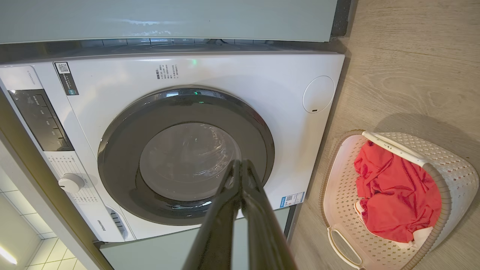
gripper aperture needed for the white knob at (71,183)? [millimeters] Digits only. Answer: 56
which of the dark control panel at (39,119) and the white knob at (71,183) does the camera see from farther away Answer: white knob
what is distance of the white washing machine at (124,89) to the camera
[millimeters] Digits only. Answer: 411
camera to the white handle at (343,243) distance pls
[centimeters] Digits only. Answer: 45.7
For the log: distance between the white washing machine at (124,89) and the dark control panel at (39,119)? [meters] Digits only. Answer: 0.206
